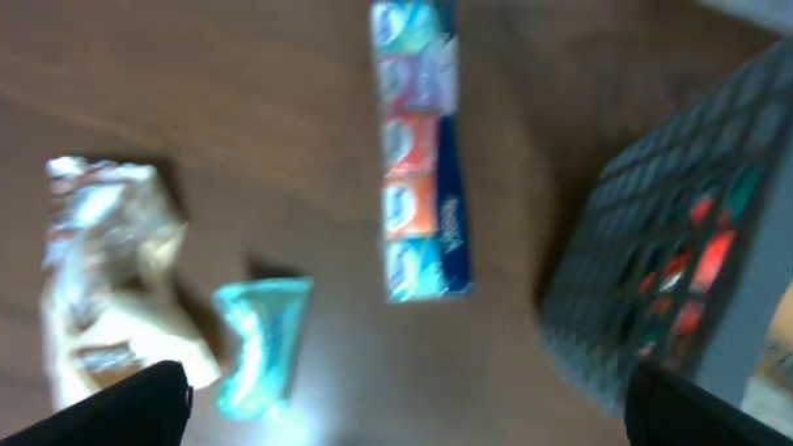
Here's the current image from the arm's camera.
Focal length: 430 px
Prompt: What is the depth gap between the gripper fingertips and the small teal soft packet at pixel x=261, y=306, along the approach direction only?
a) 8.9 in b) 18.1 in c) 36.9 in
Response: a

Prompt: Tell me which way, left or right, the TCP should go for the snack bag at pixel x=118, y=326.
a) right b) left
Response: b

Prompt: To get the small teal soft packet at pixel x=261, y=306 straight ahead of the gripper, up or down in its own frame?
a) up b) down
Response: b

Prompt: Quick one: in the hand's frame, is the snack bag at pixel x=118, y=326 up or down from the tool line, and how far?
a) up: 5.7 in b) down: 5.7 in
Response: b

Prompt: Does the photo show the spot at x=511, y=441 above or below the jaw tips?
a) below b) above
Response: a

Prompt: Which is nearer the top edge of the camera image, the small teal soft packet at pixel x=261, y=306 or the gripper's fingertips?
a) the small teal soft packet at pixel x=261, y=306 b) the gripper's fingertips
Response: a

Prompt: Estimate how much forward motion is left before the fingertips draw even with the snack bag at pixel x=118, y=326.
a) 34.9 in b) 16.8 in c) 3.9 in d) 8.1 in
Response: d

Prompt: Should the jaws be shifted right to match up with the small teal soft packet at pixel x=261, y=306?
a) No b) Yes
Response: a

